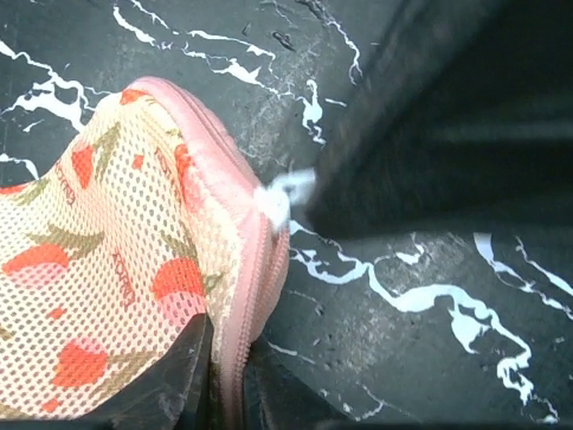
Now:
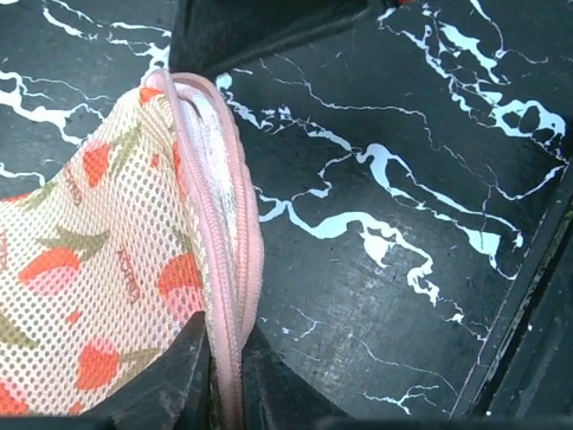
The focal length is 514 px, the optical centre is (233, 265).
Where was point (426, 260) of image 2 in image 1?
[524, 350]
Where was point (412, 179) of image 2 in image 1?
[523, 254]
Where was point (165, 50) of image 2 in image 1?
[250, 70]
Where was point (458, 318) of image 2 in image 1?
[551, 421]
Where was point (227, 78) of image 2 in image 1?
[317, 110]
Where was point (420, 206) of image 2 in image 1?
[527, 287]
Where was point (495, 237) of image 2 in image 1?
out of view
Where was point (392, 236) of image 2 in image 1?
[487, 318]
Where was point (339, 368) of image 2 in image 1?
out of view
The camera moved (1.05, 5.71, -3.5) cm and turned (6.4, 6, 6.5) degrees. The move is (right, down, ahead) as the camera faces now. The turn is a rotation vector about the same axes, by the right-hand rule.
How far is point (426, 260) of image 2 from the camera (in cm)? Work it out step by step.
Match in image 1: (524, 350)
Lens distortion: small
Without the rotation = (524, 350) rotated by (-6.4, -6, -6.5) degrees = (472, 374)
Parallax in y = 374 - 260 = 114 px
Pixels from centre = 374 - 265 = 109 px
Depth = (focal length * move down - pixels from centre * move ahead) / parallax = (514 * 5.71 - 109 * (-3.5)) / 114 = (2934.94 - (-381.5)) / 114 = 3316.44 / 114 = 29.1 cm
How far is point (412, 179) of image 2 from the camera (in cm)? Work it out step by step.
Match in image 1: (523, 254)
Lens distortion: small
Without the rotation = (523, 254) rotated by (-6.4, -6, -6.5) degrees = (456, 282)
Parallax in y = 282 - 179 = 103 px
Pixels from centre = 282 - 265 = 17 px
Depth = (focal length * move down - pixels from centre * move ahead) / parallax = (514 * 5.71 - 17 * (-3.5)) / 103 = (2934.94 - (-59.5)) / 103 = 2994.44 / 103 = 29.1 cm
